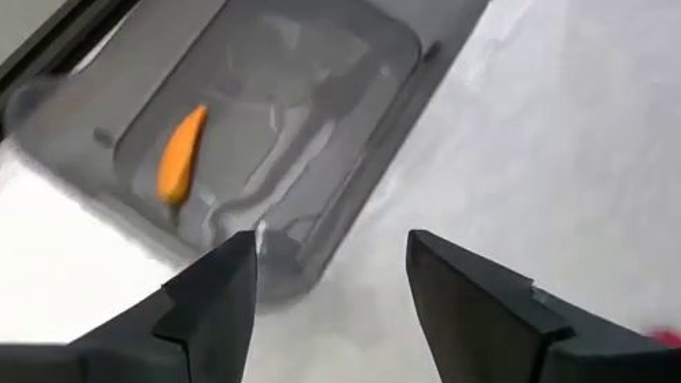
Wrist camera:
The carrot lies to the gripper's left.
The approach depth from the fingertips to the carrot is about 12.9 cm.
